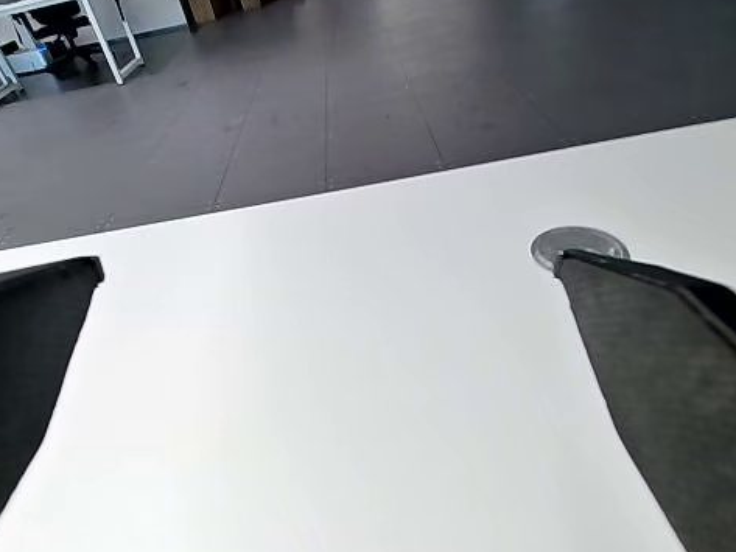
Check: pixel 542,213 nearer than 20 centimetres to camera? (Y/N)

N

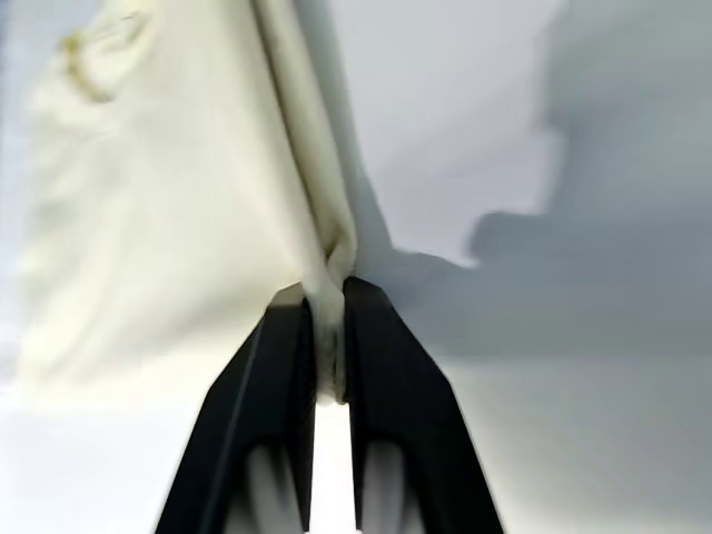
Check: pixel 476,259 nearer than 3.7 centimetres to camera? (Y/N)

N

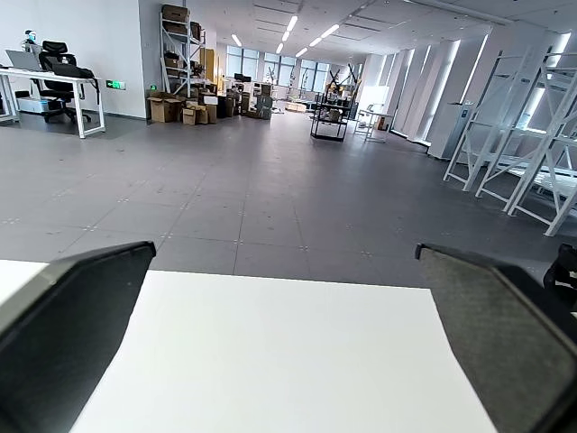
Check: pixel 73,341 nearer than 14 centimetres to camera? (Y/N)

Y

